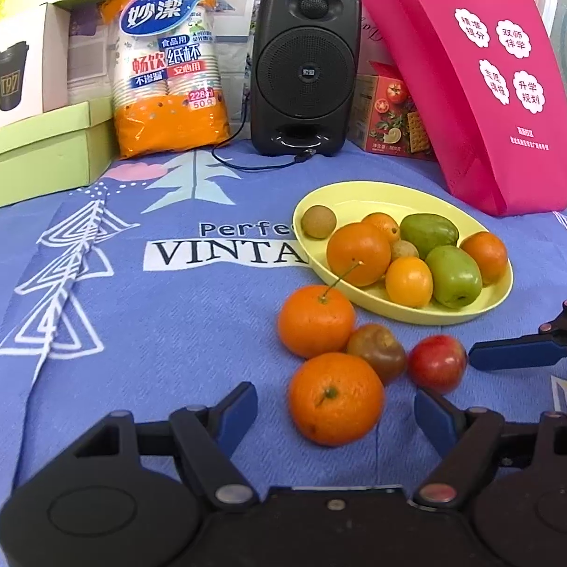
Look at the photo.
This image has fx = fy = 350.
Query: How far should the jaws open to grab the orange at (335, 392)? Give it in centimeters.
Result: 4.1 centimeters
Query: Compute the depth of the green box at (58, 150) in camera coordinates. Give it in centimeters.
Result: 24.9 centimeters
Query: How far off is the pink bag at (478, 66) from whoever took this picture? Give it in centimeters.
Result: 34.8 centimeters
